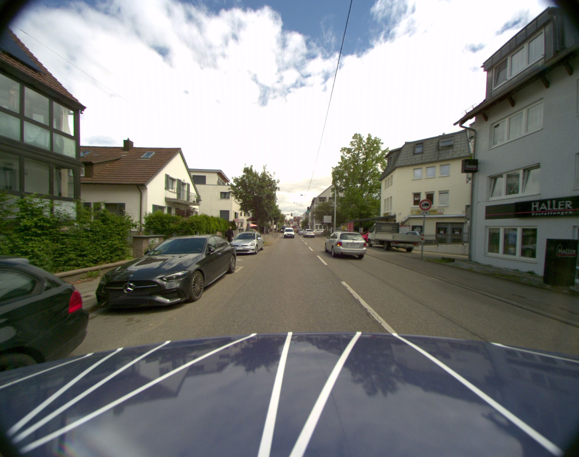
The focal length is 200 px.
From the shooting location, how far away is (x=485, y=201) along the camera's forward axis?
34.5ft

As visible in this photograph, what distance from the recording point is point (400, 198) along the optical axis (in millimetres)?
24349

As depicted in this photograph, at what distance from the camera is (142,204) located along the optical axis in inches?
600

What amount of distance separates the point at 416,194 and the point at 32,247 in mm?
32671

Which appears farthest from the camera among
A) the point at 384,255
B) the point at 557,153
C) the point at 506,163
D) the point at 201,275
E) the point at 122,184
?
the point at 122,184

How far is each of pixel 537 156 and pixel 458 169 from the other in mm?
15051

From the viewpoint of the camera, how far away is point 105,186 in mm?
15253

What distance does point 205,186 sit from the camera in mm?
30228

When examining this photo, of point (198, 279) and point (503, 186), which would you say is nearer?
point (198, 279)

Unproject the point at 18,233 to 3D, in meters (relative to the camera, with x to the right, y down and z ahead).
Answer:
(-6.77, 0.06, 5.05)

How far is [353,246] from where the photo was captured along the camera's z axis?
10.2 metres

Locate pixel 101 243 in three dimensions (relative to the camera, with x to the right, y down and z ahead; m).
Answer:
(-6.39, 0.44, 6.86)

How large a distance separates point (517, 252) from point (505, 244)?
2.65 m

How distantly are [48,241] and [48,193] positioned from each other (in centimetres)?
618

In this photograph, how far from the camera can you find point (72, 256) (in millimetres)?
6109

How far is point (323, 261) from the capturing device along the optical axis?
10.3m

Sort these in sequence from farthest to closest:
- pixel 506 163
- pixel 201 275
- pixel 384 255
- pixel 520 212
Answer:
pixel 384 255 > pixel 506 163 > pixel 520 212 > pixel 201 275

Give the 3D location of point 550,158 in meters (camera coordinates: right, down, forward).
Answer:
(10.08, -2.81, 7.88)

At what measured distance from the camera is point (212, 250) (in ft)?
20.2

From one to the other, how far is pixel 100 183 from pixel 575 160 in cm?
2520

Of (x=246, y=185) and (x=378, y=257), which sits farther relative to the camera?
(x=246, y=185)

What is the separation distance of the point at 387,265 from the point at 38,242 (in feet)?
40.5

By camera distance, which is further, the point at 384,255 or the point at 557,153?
the point at 384,255
